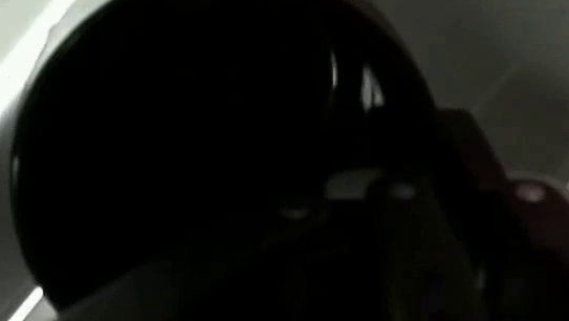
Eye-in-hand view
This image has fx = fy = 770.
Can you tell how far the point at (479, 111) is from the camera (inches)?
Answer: roughly 13.8 in
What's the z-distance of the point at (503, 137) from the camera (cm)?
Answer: roughly 33.3 cm
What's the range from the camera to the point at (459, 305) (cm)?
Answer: roughly 9.5 cm
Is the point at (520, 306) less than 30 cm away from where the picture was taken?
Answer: yes
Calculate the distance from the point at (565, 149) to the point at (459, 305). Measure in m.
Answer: roughly 0.232 m
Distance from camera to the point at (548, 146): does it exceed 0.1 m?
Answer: yes
